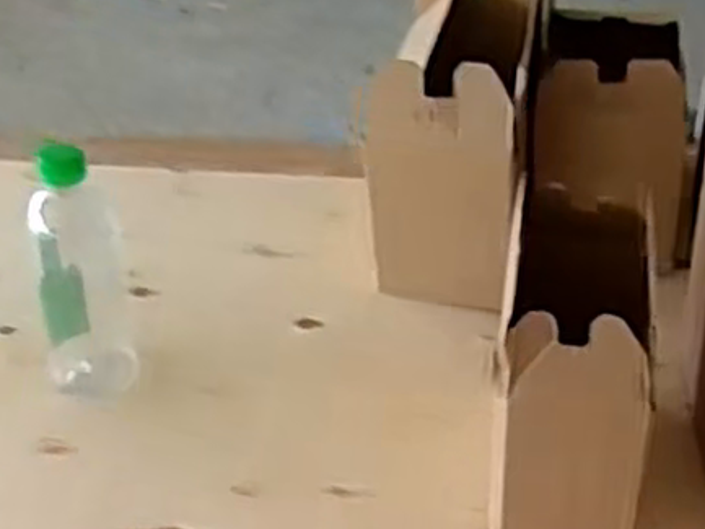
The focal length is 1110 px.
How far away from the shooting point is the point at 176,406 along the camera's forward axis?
87.1cm

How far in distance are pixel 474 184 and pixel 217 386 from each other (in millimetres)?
260

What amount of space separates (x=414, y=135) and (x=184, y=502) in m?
0.335

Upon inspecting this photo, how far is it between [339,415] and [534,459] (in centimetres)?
21.8

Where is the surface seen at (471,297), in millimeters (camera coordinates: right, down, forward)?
(101, 28, 940)

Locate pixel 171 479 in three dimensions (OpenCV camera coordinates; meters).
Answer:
(-0.129, 0.156, 0.812)

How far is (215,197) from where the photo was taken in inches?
43.03

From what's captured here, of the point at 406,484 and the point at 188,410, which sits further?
the point at 188,410

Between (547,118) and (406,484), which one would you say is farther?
(547,118)

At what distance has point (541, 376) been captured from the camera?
65.4 cm

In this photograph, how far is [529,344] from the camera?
65.2 cm

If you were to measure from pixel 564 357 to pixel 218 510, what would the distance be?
0.284 metres

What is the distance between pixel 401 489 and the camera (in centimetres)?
77.5

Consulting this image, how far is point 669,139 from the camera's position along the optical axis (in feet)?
2.979

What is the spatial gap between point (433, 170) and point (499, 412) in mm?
293

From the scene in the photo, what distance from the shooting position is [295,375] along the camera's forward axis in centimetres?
89.4

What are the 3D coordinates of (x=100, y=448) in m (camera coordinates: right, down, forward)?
(-0.186, 0.137, 0.844)

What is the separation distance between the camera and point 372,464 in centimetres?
80.4

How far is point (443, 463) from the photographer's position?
0.789 metres
